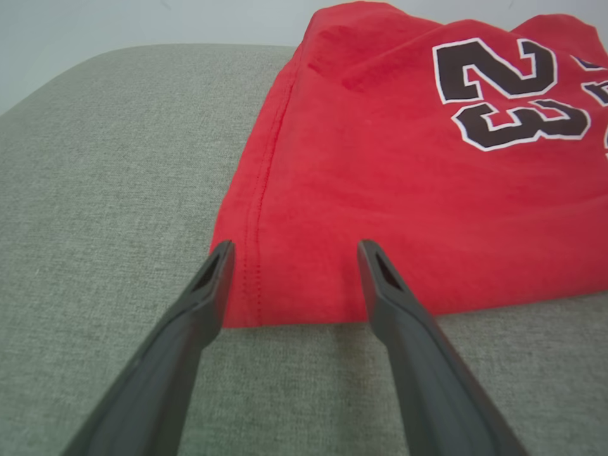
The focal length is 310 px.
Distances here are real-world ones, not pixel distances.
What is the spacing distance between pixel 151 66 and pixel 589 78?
358 mm

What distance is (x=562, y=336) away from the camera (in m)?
0.12

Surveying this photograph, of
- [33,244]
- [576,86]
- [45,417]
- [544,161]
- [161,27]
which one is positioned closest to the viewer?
[45,417]

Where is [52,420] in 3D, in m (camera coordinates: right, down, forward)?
(-0.090, 0.069, 0.099)

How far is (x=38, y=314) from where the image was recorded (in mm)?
121

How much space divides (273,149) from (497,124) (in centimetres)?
14.2

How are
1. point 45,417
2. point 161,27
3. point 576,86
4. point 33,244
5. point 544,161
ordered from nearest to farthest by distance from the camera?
point 45,417 < point 33,244 < point 544,161 < point 576,86 < point 161,27

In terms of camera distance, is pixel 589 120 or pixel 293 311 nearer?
pixel 293 311

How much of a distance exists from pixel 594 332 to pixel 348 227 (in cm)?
10.9

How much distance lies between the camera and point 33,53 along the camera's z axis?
508mm

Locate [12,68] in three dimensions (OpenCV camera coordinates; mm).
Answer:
(-529, -291, 523)

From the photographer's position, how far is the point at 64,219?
0.15 metres

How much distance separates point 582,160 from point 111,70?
0.38m

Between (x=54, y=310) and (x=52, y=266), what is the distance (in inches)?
0.92

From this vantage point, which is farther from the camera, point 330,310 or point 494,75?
point 494,75

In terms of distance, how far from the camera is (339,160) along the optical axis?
17.5 centimetres

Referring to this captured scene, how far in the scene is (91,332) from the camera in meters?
0.12

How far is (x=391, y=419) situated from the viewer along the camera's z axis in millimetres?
105

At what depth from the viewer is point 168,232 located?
0.484ft

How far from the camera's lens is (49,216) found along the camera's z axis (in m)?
0.15

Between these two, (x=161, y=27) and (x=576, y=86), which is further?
(x=161, y=27)

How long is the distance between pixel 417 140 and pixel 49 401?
8.67 inches

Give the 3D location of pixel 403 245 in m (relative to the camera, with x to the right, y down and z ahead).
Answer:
(0.045, 0.008, 0.141)
